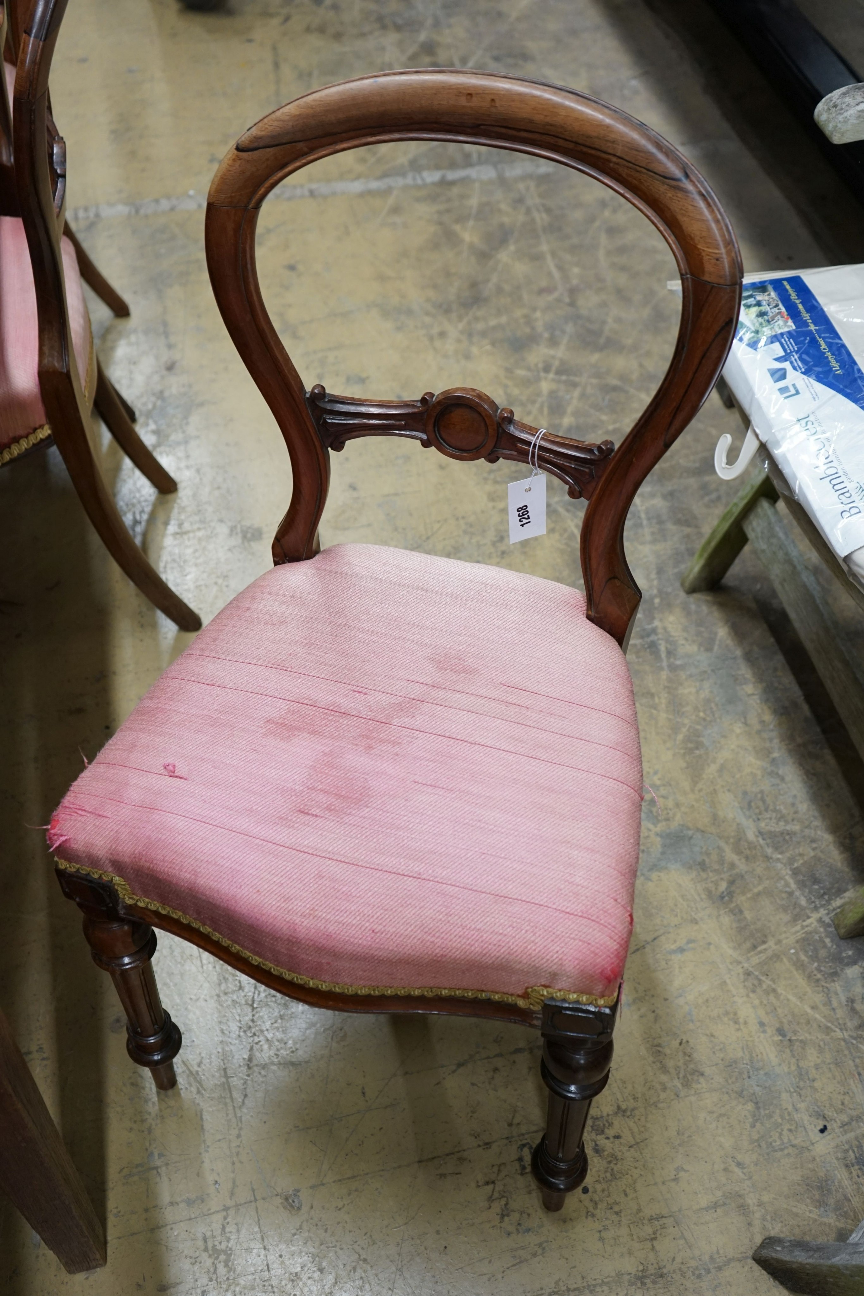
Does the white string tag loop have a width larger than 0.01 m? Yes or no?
Yes.
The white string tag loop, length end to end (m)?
Estimated 0.10 m.
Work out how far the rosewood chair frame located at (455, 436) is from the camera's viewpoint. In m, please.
Estimated at 1.26 m.
